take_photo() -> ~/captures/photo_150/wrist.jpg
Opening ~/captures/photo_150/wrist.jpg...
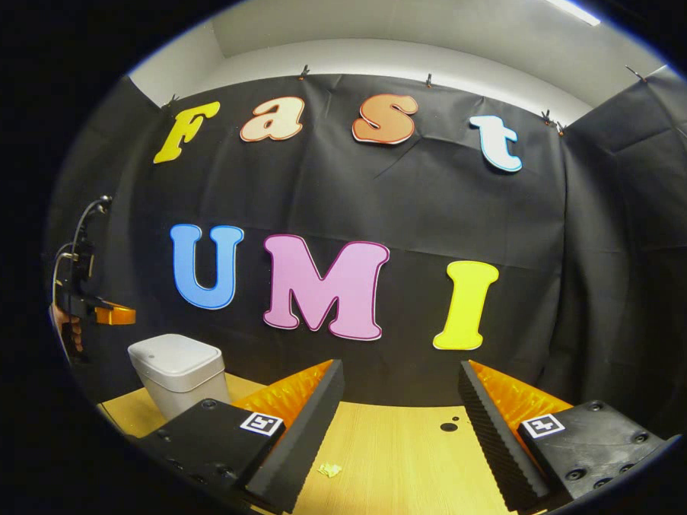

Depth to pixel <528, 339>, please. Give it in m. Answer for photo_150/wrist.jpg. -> 0.657
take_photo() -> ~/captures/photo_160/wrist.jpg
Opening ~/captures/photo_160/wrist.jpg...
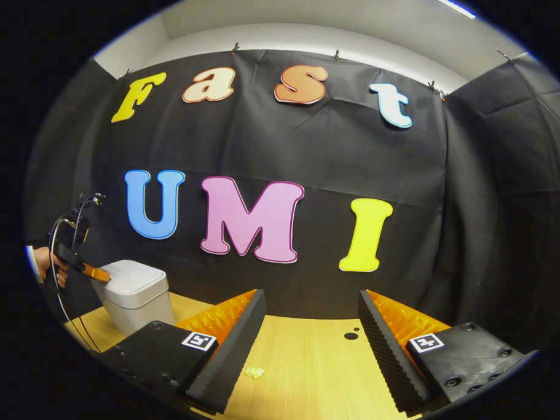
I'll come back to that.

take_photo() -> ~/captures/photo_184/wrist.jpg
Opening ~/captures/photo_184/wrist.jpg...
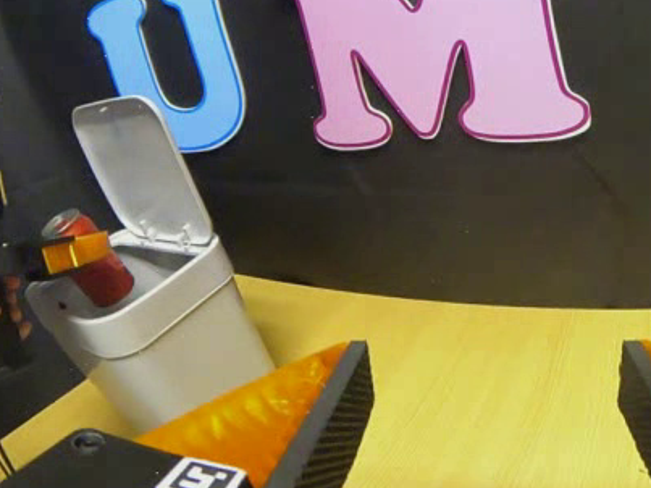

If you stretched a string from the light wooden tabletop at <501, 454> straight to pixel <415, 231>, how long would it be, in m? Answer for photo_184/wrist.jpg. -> 0.334
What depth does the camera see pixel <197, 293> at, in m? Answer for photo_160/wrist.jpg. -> 0.747
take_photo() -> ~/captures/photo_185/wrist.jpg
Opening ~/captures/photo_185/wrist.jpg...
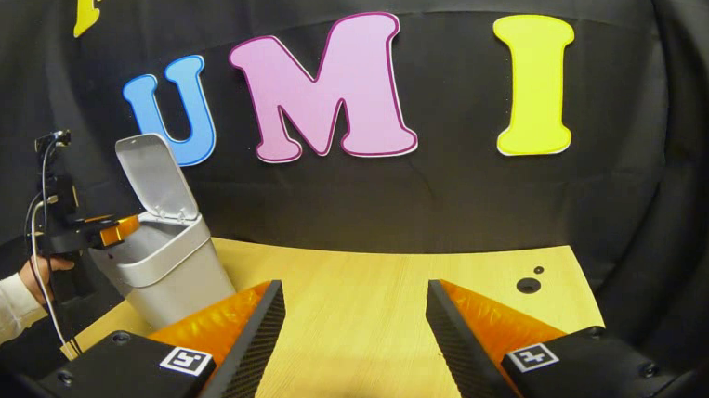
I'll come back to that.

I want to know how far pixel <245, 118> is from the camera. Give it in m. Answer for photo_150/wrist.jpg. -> 0.682
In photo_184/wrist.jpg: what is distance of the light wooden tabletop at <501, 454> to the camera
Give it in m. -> 0.483
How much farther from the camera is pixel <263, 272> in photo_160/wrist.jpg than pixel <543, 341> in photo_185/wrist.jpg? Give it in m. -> 0.661
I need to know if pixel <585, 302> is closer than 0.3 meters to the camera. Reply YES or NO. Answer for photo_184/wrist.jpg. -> NO.
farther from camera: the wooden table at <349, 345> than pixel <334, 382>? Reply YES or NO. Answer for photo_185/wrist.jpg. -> YES.
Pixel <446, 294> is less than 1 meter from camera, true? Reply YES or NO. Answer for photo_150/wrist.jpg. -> YES.
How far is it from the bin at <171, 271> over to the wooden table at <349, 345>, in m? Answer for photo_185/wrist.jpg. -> 0.342
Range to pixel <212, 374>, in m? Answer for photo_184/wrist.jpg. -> 0.600
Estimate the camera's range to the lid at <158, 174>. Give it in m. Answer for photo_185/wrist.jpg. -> 0.469
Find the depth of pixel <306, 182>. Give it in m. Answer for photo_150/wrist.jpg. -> 0.739
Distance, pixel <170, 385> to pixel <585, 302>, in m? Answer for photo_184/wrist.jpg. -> 0.521
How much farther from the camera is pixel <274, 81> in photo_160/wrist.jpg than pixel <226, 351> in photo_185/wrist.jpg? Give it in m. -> 0.608
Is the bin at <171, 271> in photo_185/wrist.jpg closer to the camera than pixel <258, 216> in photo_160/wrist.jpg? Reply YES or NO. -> YES.
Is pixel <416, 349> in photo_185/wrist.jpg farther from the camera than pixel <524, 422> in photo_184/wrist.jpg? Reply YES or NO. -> NO.
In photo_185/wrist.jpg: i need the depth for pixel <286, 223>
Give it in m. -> 0.710
